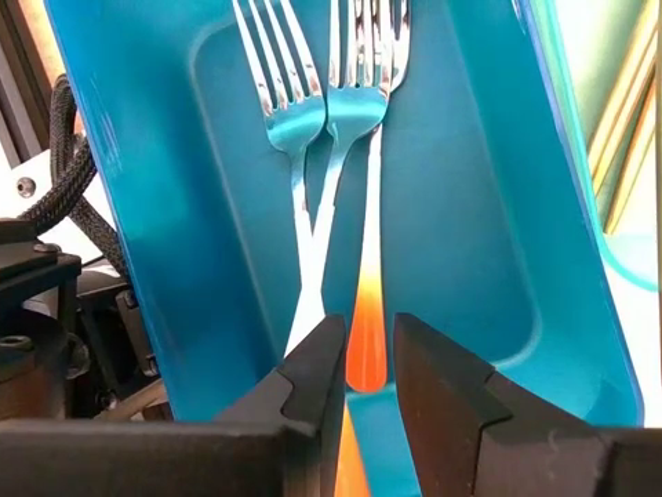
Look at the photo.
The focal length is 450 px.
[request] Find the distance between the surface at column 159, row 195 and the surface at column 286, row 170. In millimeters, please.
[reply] About 53 millimetres.
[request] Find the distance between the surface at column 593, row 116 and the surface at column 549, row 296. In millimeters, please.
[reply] About 67 millimetres.
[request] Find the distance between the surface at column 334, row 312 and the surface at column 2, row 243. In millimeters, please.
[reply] About 119 millimetres.
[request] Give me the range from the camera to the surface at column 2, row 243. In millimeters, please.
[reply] About 108 millimetres.
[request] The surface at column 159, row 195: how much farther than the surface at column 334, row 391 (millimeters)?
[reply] About 93 millimetres.
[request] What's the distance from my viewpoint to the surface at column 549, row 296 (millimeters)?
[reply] About 162 millimetres.
